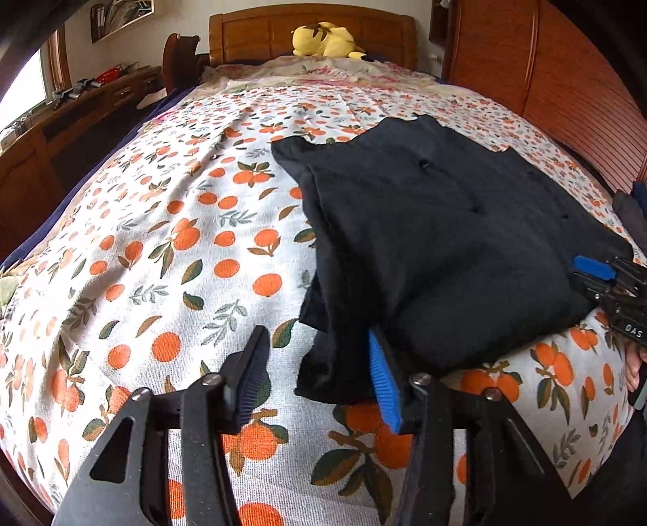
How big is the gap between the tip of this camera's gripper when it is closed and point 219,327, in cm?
5.8

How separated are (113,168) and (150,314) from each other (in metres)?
0.39

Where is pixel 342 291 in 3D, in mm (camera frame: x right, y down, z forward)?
(12, 9, 116)

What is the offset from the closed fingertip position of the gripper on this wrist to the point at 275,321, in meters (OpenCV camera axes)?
(-0.023, -0.006, 0.012)

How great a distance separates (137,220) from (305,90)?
60.7 cm

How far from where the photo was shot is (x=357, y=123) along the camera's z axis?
38.9cm

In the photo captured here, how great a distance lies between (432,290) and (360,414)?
75 mm

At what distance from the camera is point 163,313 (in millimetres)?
144

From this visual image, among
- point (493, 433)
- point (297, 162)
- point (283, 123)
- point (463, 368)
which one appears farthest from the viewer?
point (283, 123)

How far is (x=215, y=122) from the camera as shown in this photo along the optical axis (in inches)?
15.95

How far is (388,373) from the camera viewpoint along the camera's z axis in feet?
0.26

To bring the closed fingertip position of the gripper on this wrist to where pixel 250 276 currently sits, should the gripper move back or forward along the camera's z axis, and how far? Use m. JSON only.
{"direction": "forward", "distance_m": 0.036}

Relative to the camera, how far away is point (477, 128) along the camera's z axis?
465mm

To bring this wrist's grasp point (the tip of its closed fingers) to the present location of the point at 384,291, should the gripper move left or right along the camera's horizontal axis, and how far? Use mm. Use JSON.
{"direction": "right", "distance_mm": 34}

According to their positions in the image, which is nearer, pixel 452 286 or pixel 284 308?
pixel 452 286

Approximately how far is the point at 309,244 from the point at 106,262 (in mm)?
189

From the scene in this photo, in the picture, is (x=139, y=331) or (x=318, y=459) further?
(x=139, y=331)

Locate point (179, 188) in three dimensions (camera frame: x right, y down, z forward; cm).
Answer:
(-15.5, -9.4, 24.2)

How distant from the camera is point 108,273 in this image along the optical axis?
163 mm

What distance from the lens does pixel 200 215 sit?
0.693 feet

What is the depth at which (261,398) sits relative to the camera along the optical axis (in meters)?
0.11

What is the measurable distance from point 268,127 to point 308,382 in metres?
0.39

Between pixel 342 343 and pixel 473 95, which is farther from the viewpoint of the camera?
pixel 473 95

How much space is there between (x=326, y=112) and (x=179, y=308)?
0.45m

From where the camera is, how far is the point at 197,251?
0.601ft

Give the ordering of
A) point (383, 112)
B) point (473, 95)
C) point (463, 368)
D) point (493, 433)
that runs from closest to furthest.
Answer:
point (493, 433) → point (463, 368) → point (383, 112) → point (473, 95)

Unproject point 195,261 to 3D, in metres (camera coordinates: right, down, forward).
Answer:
(-0.093, -0.007, 0.176)
